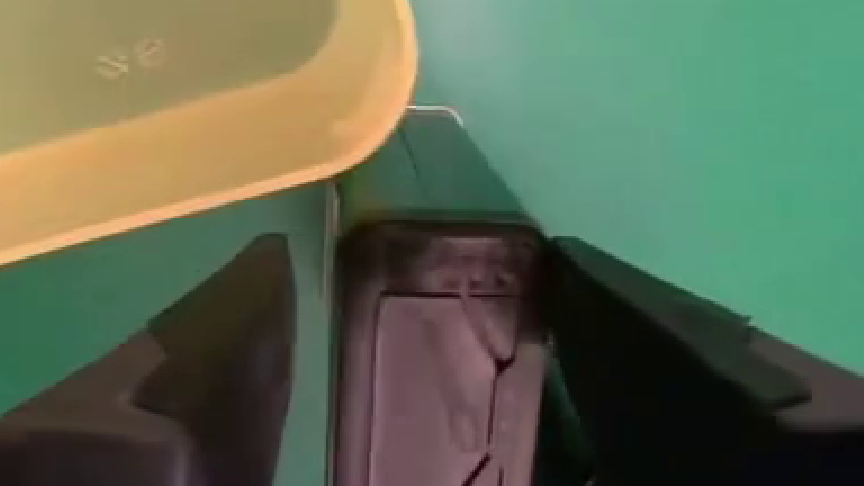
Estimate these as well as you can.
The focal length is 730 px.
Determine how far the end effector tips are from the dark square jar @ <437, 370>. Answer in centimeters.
That's about 1.5cm.
